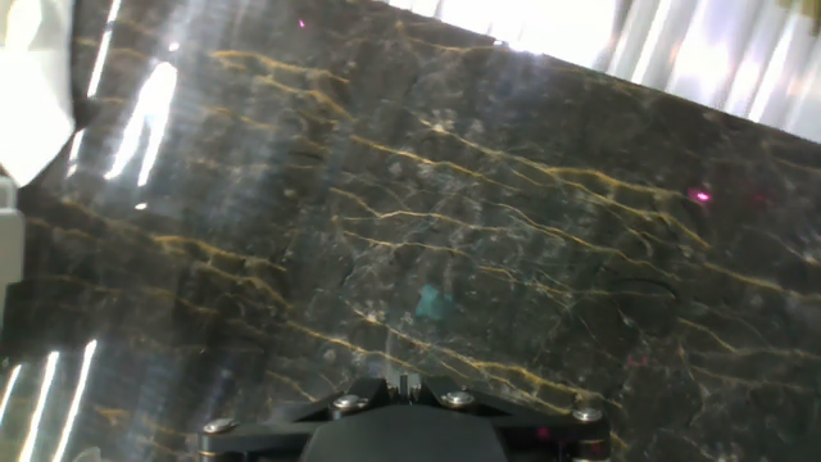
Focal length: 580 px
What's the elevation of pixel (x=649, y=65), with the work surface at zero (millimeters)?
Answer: Its height is 0mm.
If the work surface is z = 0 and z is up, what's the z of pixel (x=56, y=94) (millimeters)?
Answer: It's 24mm up.
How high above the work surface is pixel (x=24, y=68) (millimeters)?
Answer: It's 36mm up.
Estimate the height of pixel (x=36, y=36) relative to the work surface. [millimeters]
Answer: It's 29mm up.
